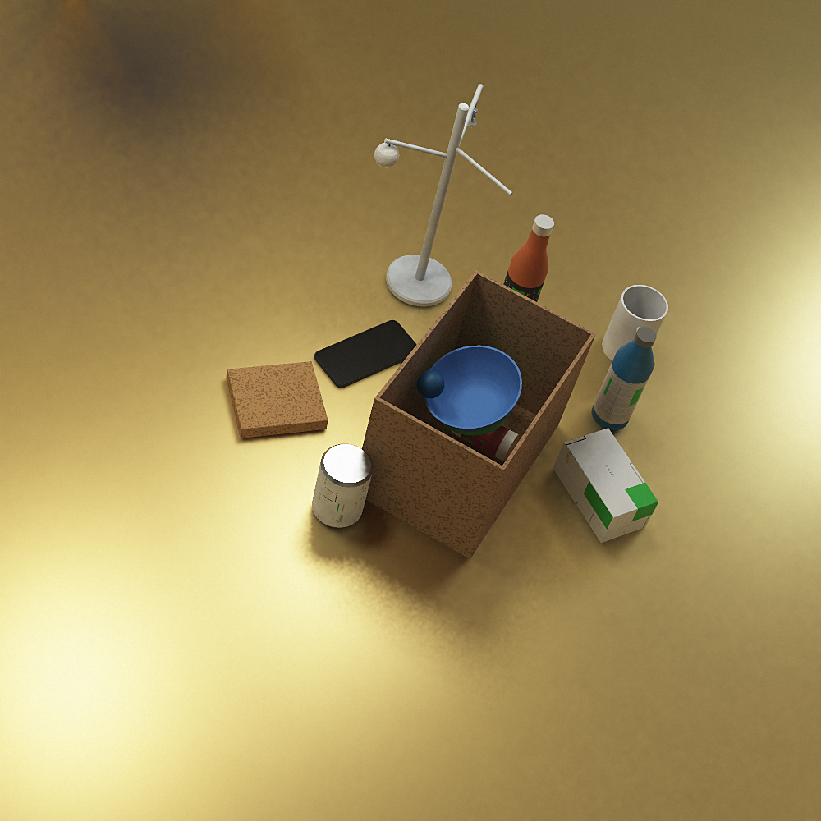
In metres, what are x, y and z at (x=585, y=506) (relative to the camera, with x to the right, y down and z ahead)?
(0.259, 0.143, 2.183)

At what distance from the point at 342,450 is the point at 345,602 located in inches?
8.27

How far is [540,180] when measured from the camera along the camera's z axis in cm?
264.1

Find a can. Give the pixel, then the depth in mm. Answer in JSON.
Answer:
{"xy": [341, 485], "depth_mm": 2024}

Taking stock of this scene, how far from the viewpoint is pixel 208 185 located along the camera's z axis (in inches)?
97.93

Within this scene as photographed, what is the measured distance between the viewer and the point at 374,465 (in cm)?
208.0

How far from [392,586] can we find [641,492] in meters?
0.395

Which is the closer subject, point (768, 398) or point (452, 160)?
point (452, 160)

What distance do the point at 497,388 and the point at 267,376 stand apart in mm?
352

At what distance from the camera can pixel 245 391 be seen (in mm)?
2202

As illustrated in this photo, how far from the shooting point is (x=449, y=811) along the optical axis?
1.873 m

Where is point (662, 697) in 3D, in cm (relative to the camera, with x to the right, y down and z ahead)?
(34.6, 39.5, 202.9)

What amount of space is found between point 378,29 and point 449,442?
1166 mm

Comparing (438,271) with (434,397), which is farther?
(438,271)

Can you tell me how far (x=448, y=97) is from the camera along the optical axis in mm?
2739

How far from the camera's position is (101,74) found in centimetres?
261.3

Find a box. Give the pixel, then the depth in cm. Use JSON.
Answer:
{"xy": [605, 484], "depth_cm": 215.3}

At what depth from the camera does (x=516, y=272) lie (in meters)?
2.295

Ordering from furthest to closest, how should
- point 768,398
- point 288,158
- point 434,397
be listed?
1. point 288,158
2. point 768,398
3. point 434,397
